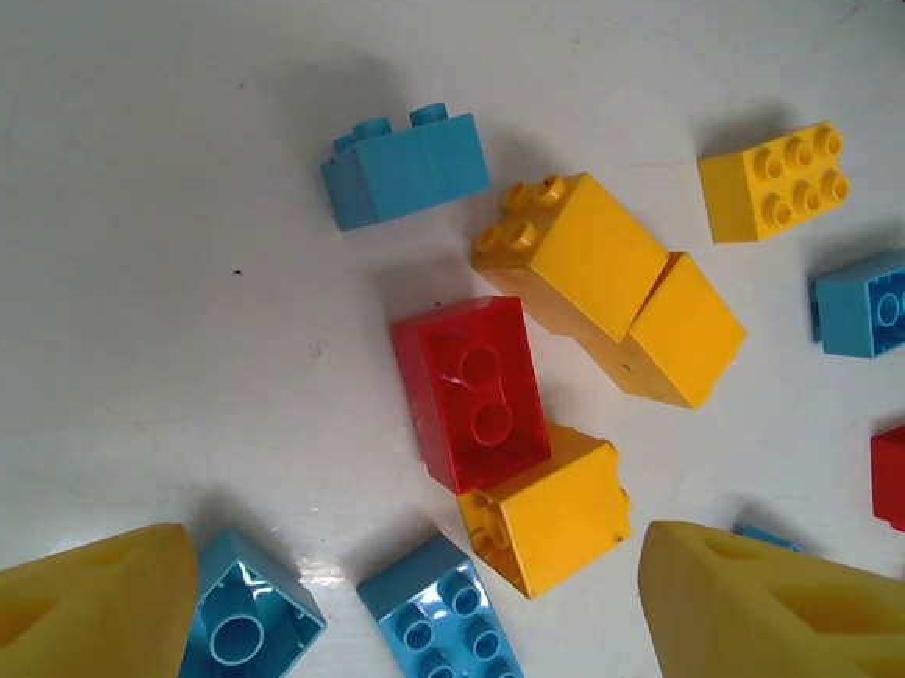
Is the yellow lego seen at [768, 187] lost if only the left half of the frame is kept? yes
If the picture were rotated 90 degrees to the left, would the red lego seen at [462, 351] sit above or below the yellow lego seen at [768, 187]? below
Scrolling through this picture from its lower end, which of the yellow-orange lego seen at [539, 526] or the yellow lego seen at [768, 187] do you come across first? the yellow-orange lego
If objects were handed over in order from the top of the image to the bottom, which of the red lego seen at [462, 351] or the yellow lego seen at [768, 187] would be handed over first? the yellow lego
